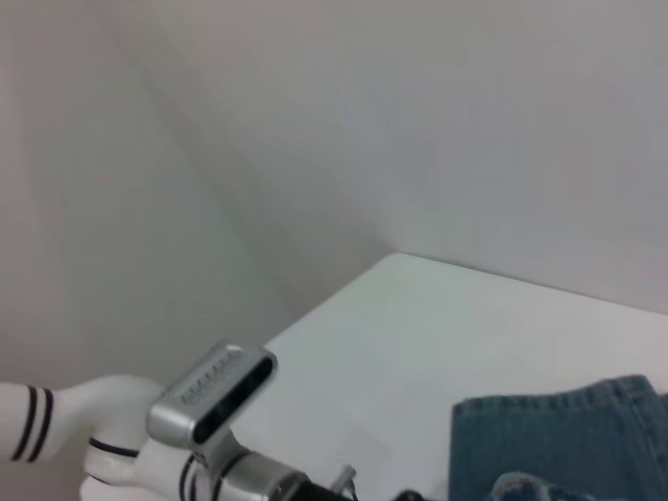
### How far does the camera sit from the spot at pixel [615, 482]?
469mm

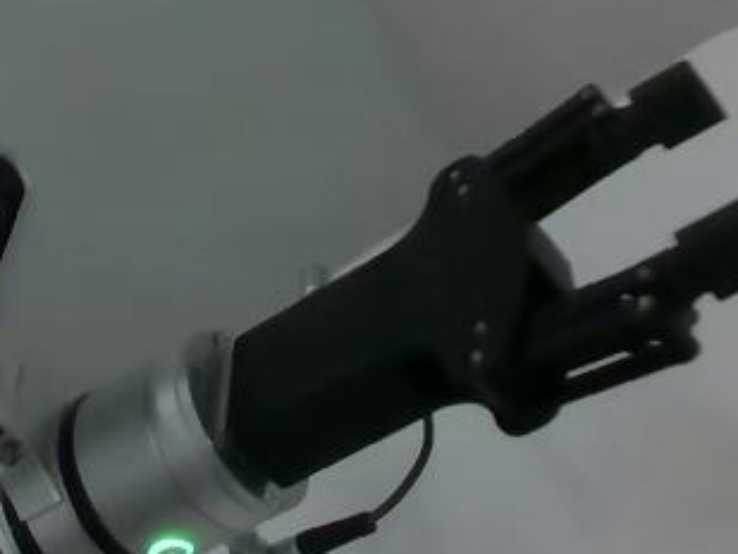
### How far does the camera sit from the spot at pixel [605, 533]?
535mm

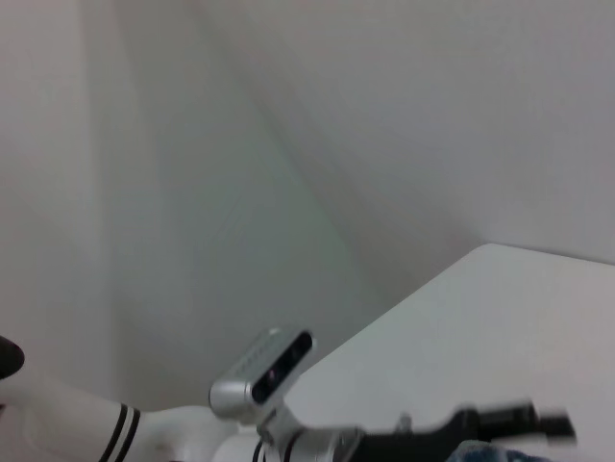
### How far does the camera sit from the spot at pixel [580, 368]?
571mm

